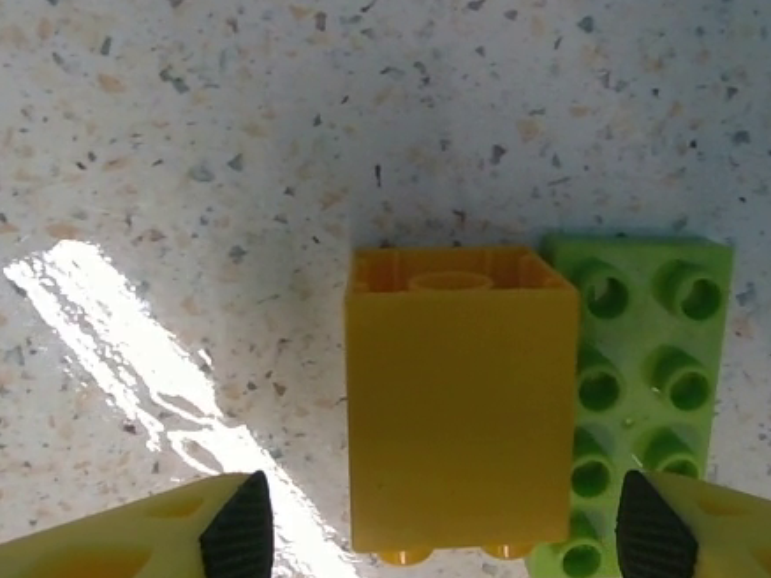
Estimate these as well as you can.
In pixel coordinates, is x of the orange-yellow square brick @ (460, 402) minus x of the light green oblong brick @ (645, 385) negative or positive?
Negative.
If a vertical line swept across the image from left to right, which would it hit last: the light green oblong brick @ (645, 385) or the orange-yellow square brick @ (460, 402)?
The light green oblong brick.
